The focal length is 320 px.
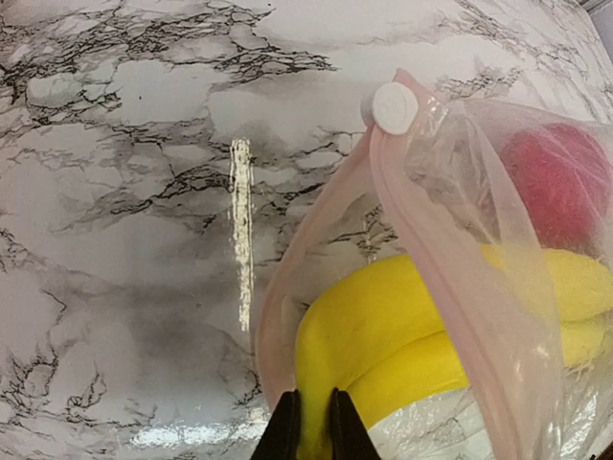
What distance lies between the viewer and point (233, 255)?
14.5 cm

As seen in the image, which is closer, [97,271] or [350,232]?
[97,271]

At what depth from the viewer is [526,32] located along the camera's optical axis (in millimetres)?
249

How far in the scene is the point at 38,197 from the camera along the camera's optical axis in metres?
0.121

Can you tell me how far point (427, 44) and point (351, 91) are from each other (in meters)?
0.087

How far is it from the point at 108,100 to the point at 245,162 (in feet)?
0.274

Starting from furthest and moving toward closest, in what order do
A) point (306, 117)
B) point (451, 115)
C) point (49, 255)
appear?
point (451, 115) → point (306, 117) → point (49, 255)

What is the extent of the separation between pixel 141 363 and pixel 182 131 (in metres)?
0.112

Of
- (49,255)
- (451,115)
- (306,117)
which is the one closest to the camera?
(49,255)

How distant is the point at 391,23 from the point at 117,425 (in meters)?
0.294

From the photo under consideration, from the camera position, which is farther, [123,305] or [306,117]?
[306,117]

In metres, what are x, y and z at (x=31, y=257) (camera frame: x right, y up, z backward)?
(-0.138, -0.010, -0.117)

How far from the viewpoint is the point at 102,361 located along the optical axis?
0.399ft

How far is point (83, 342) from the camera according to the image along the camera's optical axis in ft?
0.395

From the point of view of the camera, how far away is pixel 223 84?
153 millimetres

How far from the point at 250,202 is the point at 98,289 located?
84 millimetres

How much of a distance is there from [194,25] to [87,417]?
8.60 inches

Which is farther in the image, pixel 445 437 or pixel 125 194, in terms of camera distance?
pixel 445 437

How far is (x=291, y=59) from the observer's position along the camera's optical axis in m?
0.166

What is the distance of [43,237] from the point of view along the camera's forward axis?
4.72 inches

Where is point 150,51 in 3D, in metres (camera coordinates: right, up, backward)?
(-0.090, 0.103, -0.144)

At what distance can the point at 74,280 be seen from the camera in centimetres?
12.3

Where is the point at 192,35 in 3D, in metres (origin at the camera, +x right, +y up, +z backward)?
(-0.068, 0.114, -0.152)
